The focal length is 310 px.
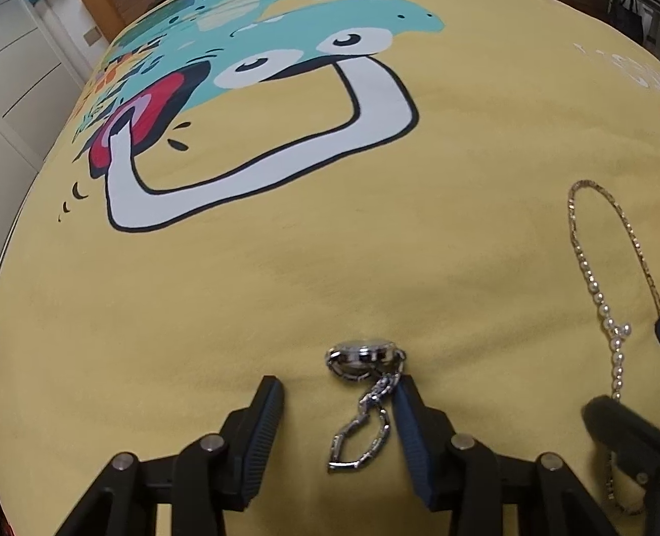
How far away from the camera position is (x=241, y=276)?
0.14 m

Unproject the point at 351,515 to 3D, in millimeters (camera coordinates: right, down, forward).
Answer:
(7, 90, 87)

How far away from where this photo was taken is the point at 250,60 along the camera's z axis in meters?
0.26

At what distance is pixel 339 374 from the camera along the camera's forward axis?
0.360 ft

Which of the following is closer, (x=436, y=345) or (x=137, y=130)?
(x=436, y=345)

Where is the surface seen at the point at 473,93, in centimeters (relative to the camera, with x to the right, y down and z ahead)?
(9.0, -11.5, 16.3)

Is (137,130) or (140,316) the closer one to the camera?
(140,316)

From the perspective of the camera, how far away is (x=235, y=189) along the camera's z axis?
16.8cm

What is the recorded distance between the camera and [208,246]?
6.09 inches

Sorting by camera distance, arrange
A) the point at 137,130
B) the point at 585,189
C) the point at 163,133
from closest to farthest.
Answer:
1. the point at 585,189
2. the point at 163,133
3. the point at 137,130

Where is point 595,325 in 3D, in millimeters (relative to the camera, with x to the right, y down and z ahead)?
(111, 20, 93)

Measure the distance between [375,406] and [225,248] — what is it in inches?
4.06

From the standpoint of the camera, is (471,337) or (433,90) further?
(433,90)

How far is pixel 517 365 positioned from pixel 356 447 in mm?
68

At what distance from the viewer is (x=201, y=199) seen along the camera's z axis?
17.2 cm

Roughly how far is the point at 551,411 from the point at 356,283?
95 millimetres

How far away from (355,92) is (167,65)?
37.7 cm

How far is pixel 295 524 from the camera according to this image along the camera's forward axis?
0.292 feet

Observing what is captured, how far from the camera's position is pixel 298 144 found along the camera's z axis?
171 mm

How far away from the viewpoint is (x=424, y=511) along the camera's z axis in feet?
0.27

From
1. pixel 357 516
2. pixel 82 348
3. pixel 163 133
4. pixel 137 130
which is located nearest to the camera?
pixel 357 516

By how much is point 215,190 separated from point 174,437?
0.14 metres
